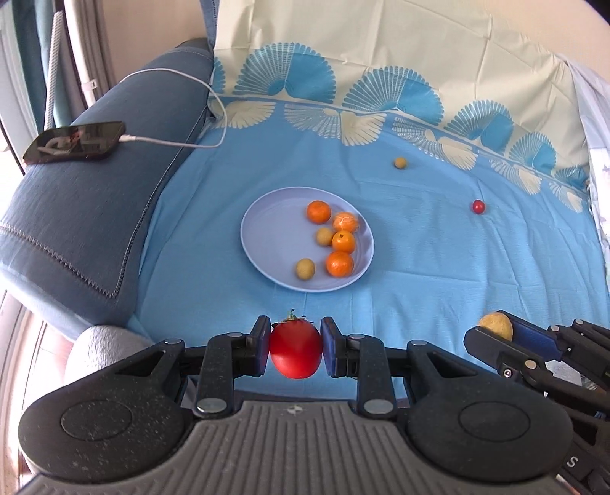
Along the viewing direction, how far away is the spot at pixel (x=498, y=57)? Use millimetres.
approx. 502 millimetres

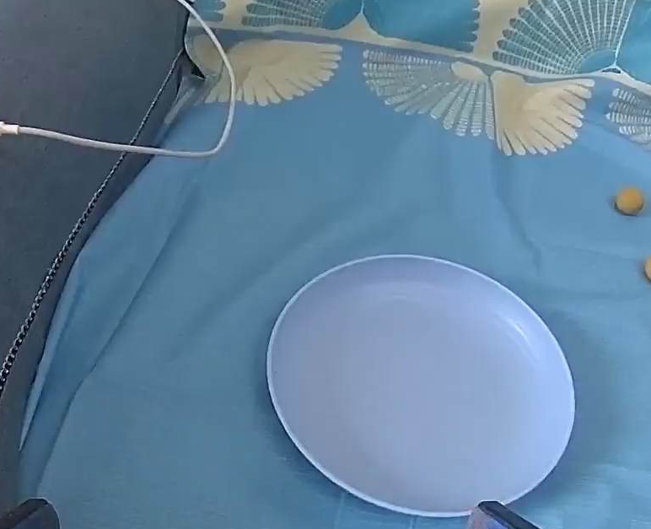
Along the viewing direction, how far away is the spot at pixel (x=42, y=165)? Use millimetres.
approx. 373 millimetres

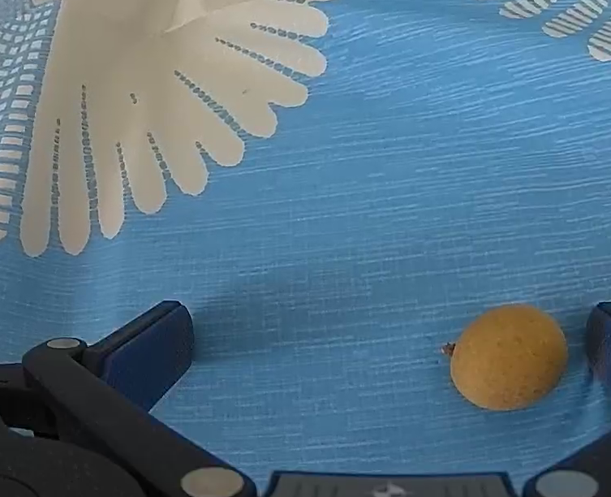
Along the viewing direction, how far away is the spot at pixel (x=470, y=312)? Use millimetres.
approx. 151 millimetres

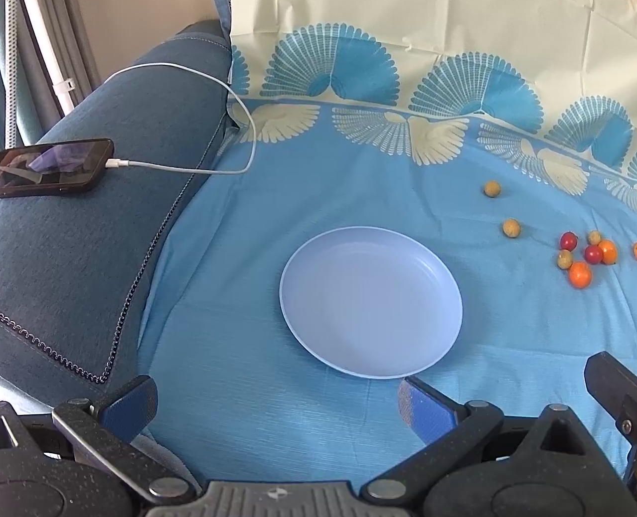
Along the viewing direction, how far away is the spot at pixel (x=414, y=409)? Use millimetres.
approx. 124 millimetres

